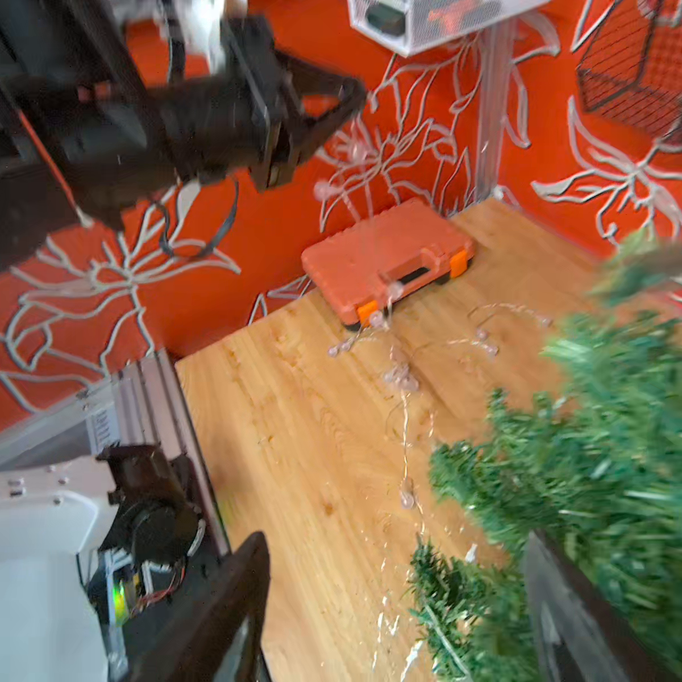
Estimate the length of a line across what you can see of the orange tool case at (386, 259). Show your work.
True span ≈ 26.8 cm
Opposite edges: (322, 295), (451, 224)
Span in pixels = √((451 - 322)² + (295 - 224)²) = 147 px
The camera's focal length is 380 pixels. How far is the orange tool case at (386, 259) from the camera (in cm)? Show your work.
Depth = focal length × true span / span in pixels = 380 × 26.8 / 147 = 69.3 cm
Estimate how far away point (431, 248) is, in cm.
67.3
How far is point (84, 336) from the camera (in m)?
0.58
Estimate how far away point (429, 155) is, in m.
0.76
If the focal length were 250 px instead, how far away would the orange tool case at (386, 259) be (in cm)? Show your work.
Depth = focal length × true span / span in pixels = 250 × 26.8 / 147 = 45.6 cm
